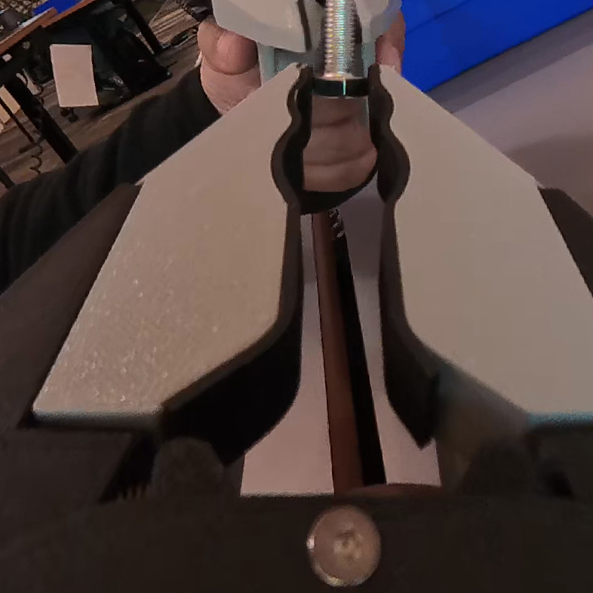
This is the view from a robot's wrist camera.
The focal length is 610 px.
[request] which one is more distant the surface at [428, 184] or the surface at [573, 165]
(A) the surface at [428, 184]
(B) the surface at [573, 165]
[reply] (B)
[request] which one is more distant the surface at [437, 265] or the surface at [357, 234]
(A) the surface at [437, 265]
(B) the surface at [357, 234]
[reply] (B)
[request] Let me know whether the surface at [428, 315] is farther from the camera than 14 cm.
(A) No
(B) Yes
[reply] (A)
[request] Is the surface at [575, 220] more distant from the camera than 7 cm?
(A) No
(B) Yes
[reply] (B)
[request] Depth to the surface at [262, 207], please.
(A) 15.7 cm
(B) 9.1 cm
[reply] (B)
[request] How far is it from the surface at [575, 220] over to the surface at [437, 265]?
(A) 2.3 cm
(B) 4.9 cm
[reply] (A)
